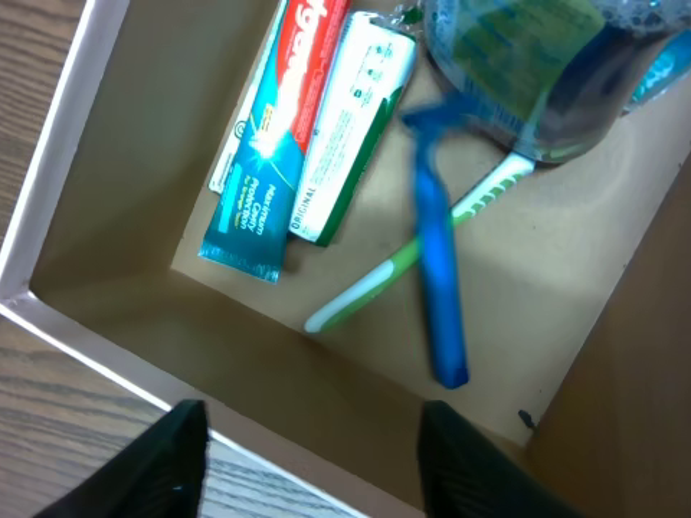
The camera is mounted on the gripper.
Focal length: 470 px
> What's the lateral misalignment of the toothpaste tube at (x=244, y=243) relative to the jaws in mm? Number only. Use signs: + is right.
-24
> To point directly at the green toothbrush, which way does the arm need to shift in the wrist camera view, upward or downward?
up
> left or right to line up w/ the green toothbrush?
right
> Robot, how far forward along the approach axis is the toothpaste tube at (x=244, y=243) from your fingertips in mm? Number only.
96
